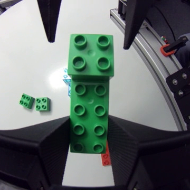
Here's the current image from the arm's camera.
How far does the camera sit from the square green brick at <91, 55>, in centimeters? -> Around 8.7 centimeters.
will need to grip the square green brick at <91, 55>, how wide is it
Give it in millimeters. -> It measures about 33 millimeters.
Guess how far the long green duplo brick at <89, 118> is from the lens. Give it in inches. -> Around 3.6 inches.
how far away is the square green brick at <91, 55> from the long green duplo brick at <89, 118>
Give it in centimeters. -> They're about 4.8 centimeters apart.
